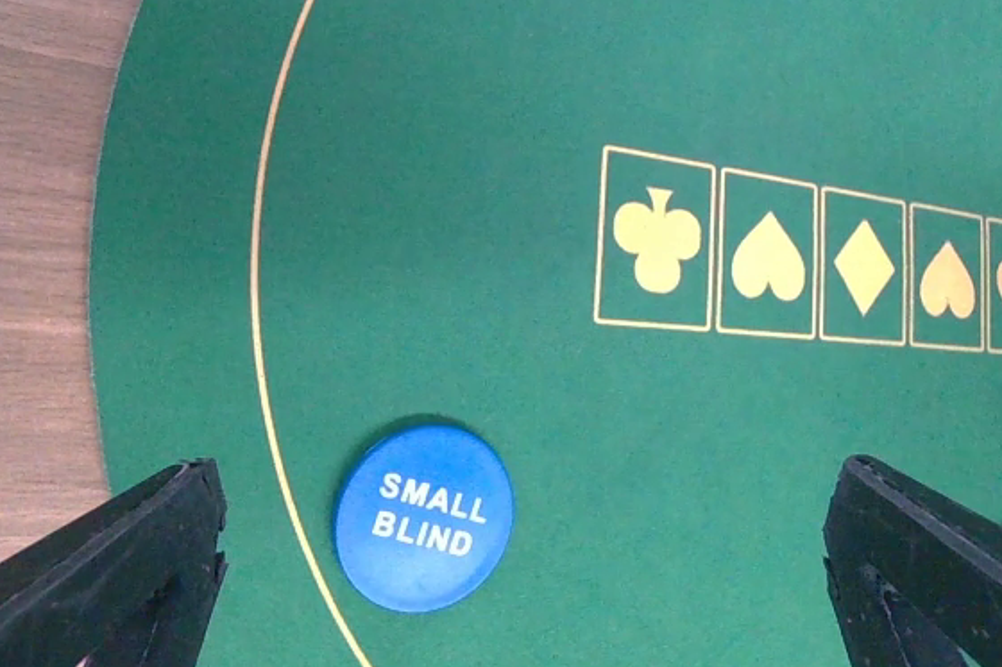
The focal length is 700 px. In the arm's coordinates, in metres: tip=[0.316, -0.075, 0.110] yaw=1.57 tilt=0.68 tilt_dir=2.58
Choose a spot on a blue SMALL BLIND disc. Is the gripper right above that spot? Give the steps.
Blue SMALL BLIND disc: pixel (424, 517)
Going straight down, the gripper lands at: (372, 425)
Offset right in the image ≈ 0.013 m
Offset up in the image ≈ -0.024 m
Image right, in the arm's axes = (cos(yaw), sin(yaw)) = (cos(1.57), sin(1.57)) = (0.001, 1.000)
Image up, in the arm's axes = (-sin(yaw), cos(yaw)) = (-1.000, 0.001)
Move = offset right × image right + offset up × image up = 0.013 × (0.001, 1.000) + (-0.024) × (-1.000, 0.001) = (0.024, 0.013) m
New position = tip + move = (0.316, -0.075) + (0.024, 0.013) = (0.340, -0.062) m
Length of the move = √(0.024² + 0.013²) = 0.027 m
Lined up (within 0.02 m)? 0.027 ≥ 0.02, so no
